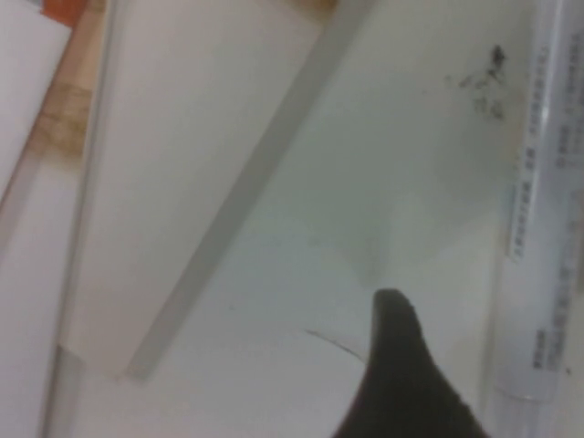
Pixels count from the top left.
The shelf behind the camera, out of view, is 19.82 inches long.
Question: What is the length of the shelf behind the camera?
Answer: The shelf is 19.82 inches long.

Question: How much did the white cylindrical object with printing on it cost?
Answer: Can't tell from the photo.

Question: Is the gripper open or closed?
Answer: I can't tell from this photo whether the gripper is open or closed.

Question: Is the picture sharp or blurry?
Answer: Somewhat blurry.

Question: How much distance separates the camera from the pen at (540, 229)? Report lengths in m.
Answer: It's roughly 0.124 metres from the lens.

